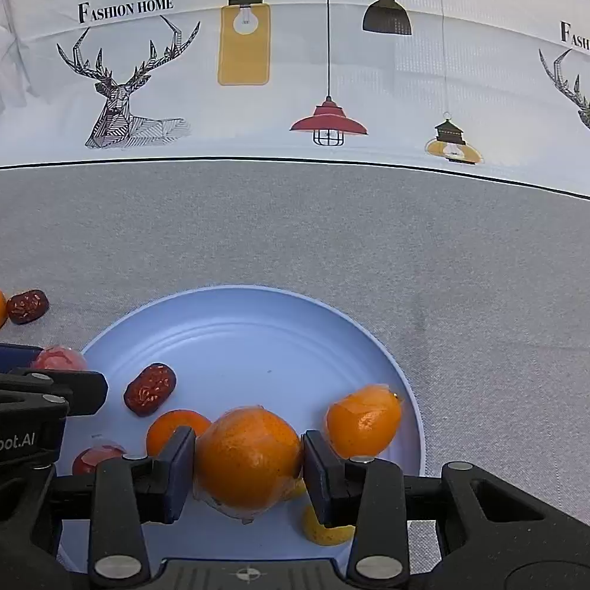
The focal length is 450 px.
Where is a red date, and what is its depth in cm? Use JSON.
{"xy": [150, 389], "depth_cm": 24.3}
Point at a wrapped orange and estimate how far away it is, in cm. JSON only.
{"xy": [247, 457], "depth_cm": 12.9}
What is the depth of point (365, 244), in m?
0.331
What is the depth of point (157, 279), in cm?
32.3
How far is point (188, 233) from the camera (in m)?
0.354
